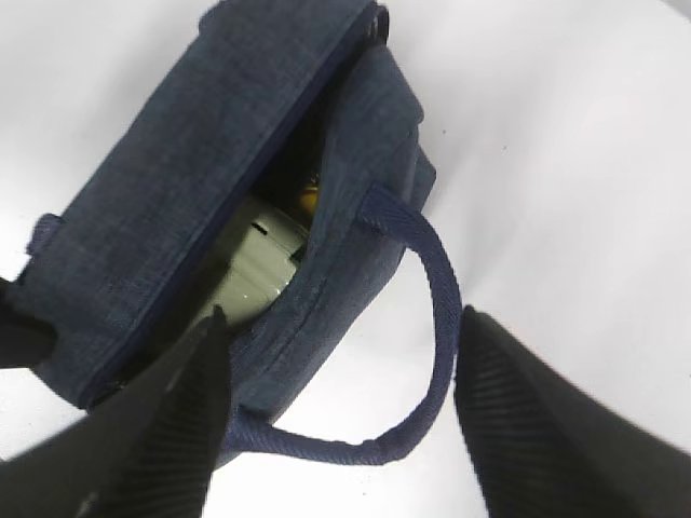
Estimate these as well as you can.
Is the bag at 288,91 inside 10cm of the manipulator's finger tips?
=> no
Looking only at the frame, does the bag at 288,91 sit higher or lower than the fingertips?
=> higher
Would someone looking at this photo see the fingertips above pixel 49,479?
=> yes
